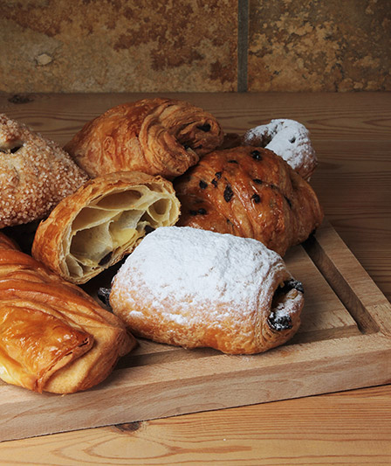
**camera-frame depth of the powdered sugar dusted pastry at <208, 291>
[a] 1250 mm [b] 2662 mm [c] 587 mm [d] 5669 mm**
[c]

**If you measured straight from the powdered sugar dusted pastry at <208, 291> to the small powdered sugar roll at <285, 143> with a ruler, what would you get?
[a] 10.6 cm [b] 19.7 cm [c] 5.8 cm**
[b]

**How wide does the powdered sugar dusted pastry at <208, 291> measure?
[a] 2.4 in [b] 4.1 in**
[a]

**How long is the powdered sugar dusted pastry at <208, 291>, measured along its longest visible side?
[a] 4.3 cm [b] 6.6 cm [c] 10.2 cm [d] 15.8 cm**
[c]

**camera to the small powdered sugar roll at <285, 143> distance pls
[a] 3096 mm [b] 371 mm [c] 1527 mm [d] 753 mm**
[d]

